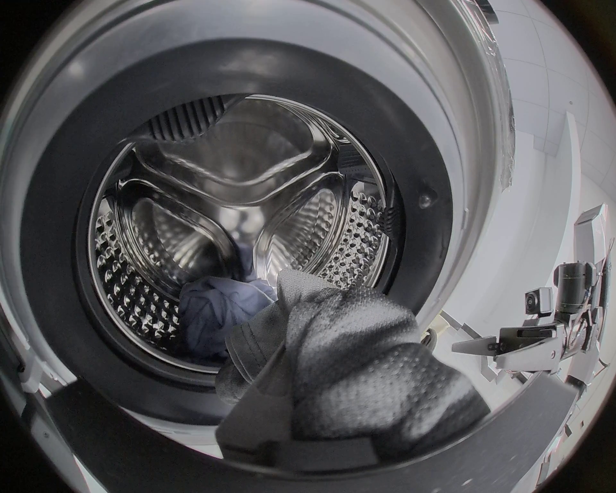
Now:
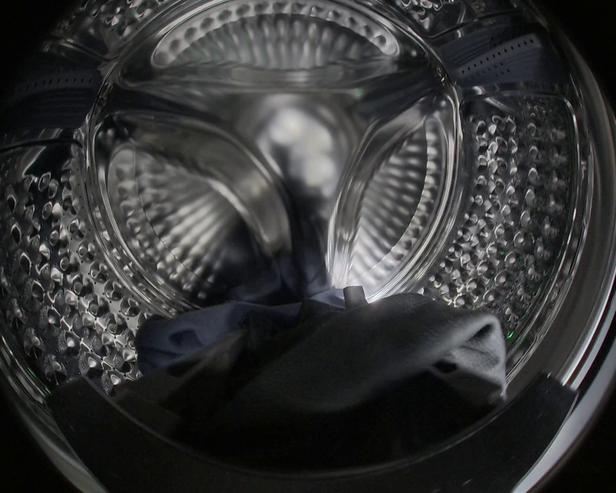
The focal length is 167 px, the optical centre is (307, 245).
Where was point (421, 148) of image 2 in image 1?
[316, 206]
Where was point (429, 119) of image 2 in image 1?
[320, 191]
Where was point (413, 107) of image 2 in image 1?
[303, 191]
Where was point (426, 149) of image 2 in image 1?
[317, 206]
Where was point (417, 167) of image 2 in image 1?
[308, 218]
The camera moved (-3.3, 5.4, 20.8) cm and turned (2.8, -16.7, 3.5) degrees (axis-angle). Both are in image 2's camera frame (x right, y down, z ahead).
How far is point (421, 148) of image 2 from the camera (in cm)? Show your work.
Match in image 1: (316, 206)
Lens distortion: too large to triangulate
Depth by eye ≈ 18.3 cm
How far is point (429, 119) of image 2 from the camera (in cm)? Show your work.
Match in image 1: (320, 191)
Lens distortion: too large to triangulate
Depth by eye ≈ 16.0 cm
